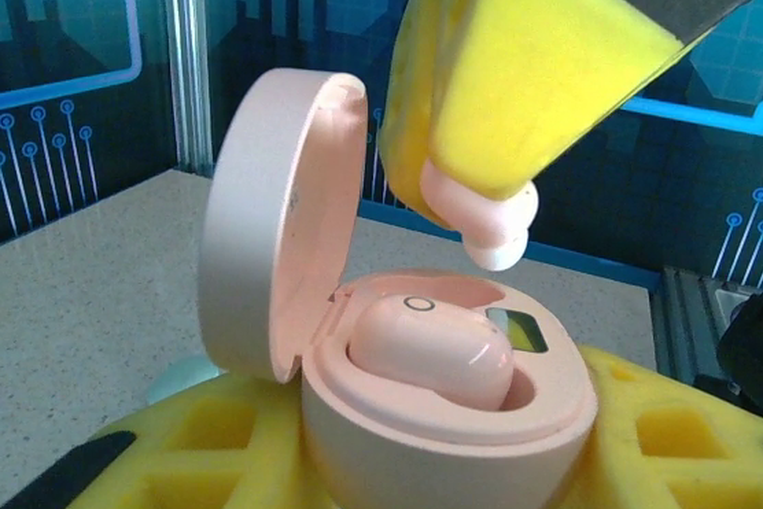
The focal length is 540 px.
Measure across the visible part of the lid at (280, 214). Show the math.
True size: about 3.6 cm
Opposite edges: (244, 372), (313, 72)
Size in the image = sqrt((313 - 244)^2 + (372 - 72)^2) = 308 px
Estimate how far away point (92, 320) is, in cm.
49.4
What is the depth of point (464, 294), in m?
0.091
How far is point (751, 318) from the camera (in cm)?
37.4
